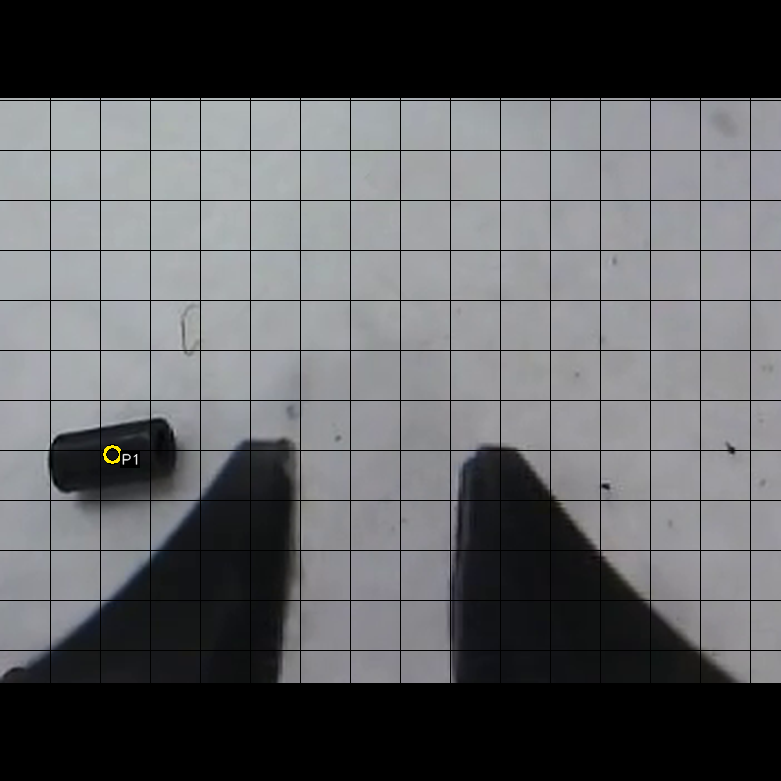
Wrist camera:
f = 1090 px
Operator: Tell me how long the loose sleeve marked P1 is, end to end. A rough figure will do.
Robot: 4 centimetres
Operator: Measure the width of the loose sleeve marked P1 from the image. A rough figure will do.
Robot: 2 centimetres
